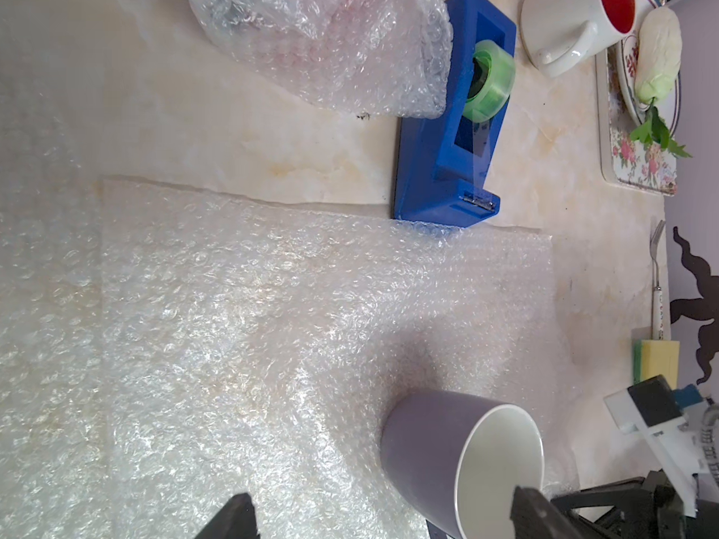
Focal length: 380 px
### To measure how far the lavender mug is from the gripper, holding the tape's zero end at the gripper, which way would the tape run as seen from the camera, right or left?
right

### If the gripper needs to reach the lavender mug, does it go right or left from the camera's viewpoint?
right

